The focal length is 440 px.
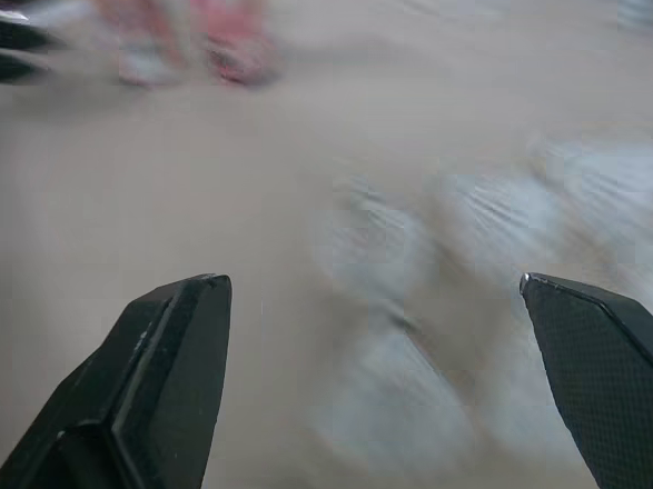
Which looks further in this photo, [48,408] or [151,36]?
[151,36]

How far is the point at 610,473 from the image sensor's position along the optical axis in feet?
0.23

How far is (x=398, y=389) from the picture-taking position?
0.21 metres

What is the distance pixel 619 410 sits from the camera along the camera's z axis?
0.07 metres

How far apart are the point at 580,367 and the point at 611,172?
249 mm

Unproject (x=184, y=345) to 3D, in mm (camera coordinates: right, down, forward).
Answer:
(-22, 16, 69)

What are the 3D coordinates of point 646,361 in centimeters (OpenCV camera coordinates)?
(4.7, 1.7, 6.2)

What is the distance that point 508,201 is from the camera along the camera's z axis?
0.27 m

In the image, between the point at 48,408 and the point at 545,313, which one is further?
the point at 545,313

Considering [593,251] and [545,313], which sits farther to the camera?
[593,251]

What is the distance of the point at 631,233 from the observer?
261 mm

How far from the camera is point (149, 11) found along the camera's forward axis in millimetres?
420

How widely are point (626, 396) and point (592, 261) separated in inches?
8.46

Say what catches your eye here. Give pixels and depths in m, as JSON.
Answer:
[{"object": "shuttlecocks", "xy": [399, 346], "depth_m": 0.222}]

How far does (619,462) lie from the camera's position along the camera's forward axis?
67mm

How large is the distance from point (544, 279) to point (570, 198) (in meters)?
0.21

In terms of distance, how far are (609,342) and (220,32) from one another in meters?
0.44

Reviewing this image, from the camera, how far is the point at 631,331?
67mm
